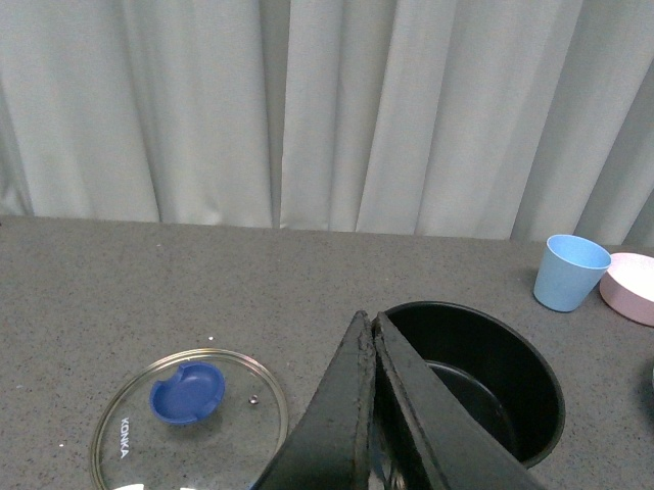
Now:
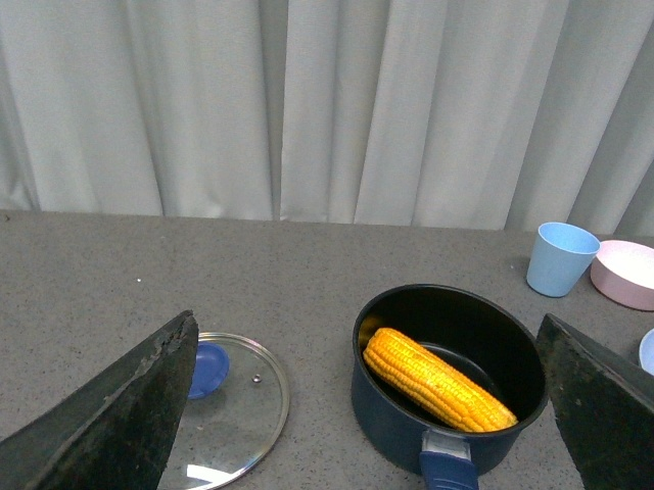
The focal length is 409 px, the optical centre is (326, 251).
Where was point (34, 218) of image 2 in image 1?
[26, 224]
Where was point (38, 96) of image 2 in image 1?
[30, 99]
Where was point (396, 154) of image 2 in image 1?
[401, 162]
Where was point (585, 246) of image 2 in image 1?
[595, 260]
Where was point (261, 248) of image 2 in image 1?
[260, 257]
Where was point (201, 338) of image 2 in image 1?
[197, 355]
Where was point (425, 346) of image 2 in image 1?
[430, 364]
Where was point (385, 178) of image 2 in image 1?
[389, 186]
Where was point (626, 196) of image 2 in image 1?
[636, 206]
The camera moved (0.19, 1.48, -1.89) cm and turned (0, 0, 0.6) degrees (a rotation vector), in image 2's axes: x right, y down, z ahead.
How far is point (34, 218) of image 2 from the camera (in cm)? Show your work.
Match in image 1: (26, 224)
Lens distortion: small
Without the rotation = (26, 224) rotated by (0, 0, -0.6) degrees = (26, 227)
Parallax in y = 227 - 218 = 9 px, too small to triangulate
Depth ≈ 64.5 cm
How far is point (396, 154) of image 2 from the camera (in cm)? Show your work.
Match in image 1: (401, 162)
Lens distortion: small
Without the rotation = (401, 162) rotated by (0, 0, -0.6) degrees = (400, 161)
Parallax in y = 161 - 154 = 7 px, too small to triangulate
Depth ≈ 62.0 cm
